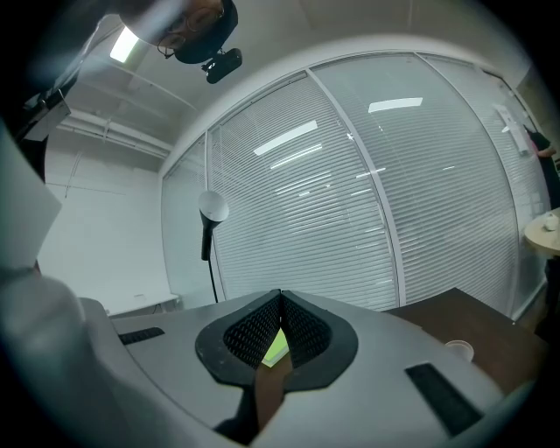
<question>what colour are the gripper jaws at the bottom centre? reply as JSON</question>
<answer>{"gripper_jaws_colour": "black"}</answer>
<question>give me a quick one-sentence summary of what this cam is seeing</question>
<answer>A fisheye wrist view of a black gripper in front of a grey surface and a dark brown tabletop, in a white room with large glass panels and slatted blinds.</answer>
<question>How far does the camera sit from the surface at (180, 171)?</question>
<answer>1234 mm</answer>
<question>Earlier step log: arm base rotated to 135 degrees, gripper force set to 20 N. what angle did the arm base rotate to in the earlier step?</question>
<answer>135 degrees</answer>
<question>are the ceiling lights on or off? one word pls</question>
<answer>On</answer>
